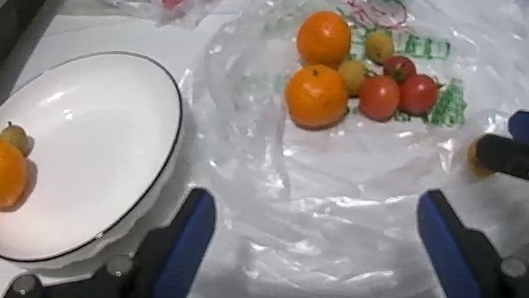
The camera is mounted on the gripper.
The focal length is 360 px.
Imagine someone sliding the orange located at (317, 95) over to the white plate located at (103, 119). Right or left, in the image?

left

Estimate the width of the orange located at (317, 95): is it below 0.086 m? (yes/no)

Yes

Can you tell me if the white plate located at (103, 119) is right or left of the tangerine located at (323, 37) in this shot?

left

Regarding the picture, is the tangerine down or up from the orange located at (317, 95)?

up

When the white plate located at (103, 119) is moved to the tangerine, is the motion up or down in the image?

up

